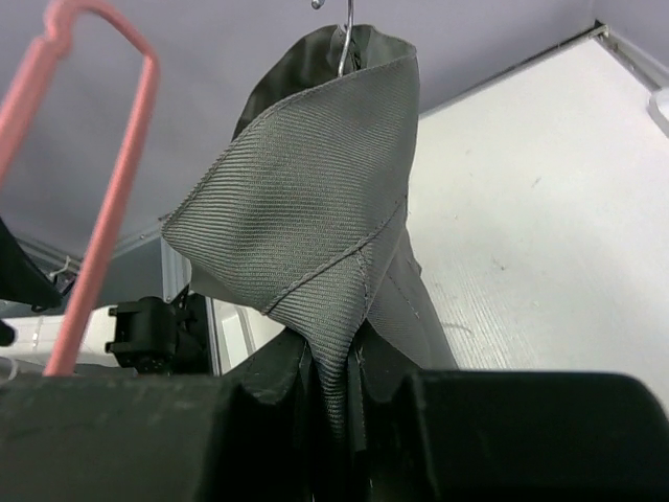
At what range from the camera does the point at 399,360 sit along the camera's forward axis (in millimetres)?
87

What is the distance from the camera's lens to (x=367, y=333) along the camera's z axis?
0.105m

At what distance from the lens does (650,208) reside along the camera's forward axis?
0.492m

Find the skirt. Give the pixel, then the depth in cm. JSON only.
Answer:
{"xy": [314, 209], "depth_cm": 10.7}

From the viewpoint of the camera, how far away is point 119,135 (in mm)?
607

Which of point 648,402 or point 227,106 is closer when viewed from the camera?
point 648,402

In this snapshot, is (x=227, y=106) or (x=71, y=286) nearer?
(x=227, y=106)

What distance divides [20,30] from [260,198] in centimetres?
55.4

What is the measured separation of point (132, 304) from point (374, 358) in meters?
0.506

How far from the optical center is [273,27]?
0.541m

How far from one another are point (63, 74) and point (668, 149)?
2.534 ft

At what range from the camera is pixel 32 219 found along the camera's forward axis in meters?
0.692

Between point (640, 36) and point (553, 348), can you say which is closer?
point (553, 348)

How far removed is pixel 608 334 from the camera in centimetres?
45.0

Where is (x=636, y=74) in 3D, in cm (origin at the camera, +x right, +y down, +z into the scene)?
(43.0, -24.7, 57.6)

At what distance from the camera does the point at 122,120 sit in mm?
590

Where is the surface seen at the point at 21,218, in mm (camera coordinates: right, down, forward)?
(-523, -53, 684)

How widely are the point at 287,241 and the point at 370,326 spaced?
3.2 cm
